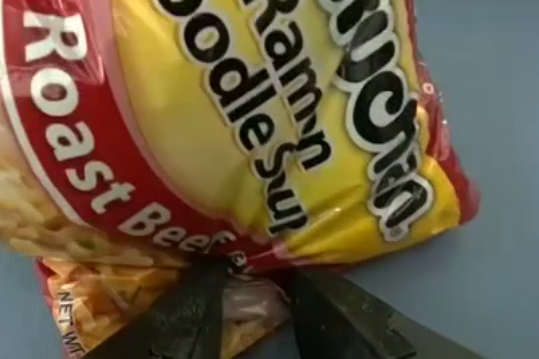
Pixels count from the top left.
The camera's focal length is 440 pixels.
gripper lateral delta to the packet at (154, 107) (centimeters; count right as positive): -2
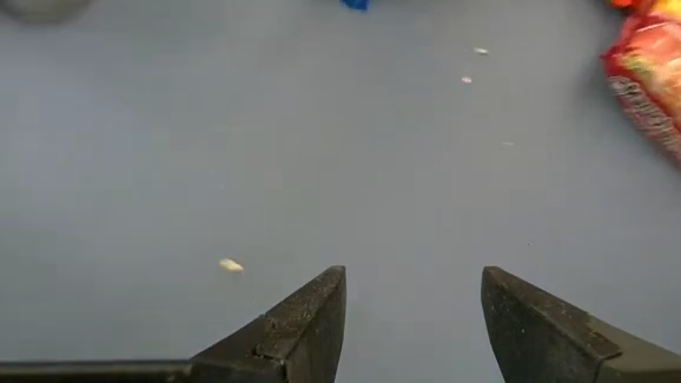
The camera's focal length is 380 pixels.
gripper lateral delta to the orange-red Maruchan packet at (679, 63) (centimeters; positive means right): 18
